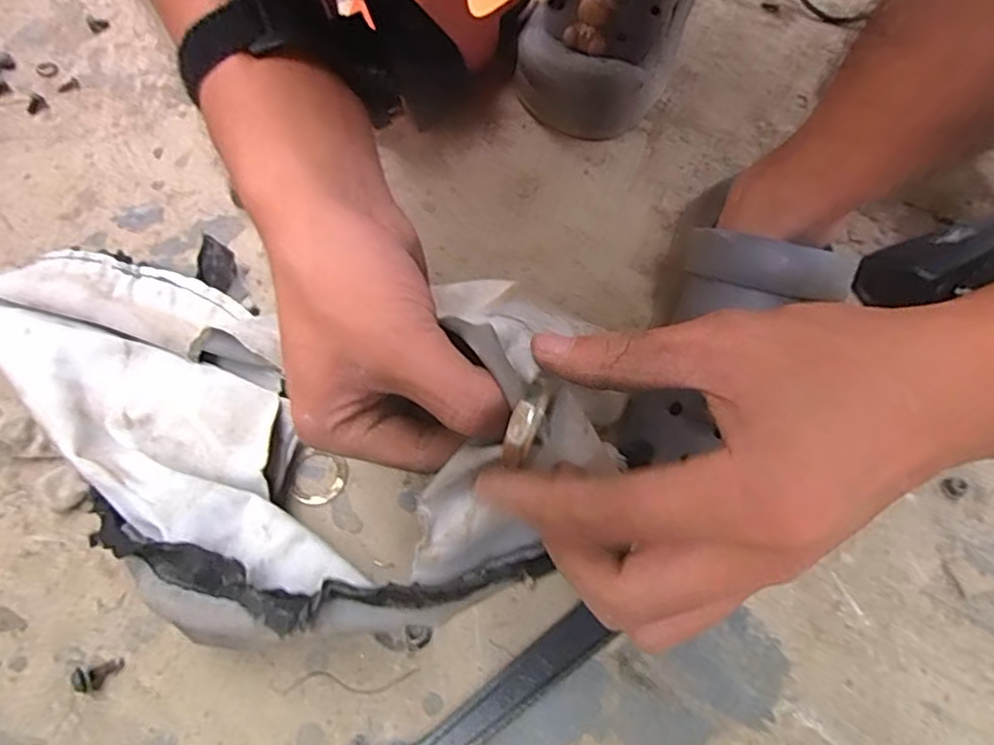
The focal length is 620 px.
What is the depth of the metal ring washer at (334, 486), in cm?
35.1
